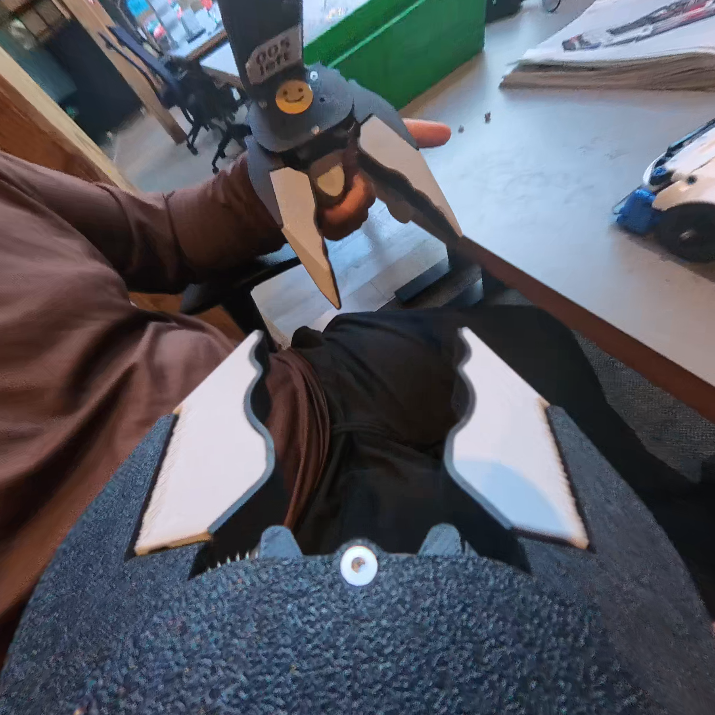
Check whether pixel (680, 319) lies at a greater depth than pixel (622, 128). Answer yes or no.

No

How far off is the thick open instruction book at pixel (640, 59) from whoever took this picture? Give it in m.

In this image, the depth of the thick open instruction book at pixel (640, 59) is roughly 0.322 metres.

Find the distance between pixel (85, 546) and the camera. Give it in m.

Pixel (85, 546) has a depth from the camera of 0.058 metres.

How distant is pixel (390, 548) from pixel (622, 128)? Give it in m.

A string stretched from pixel (622, 128) to pixel (390, 548) would measure 0.458 metres.

How far is pixel (390, 548) from me, looking through this camera? Give it in m.

Pixel (390, 548) lies at roughly 0.271 metres from the camera.

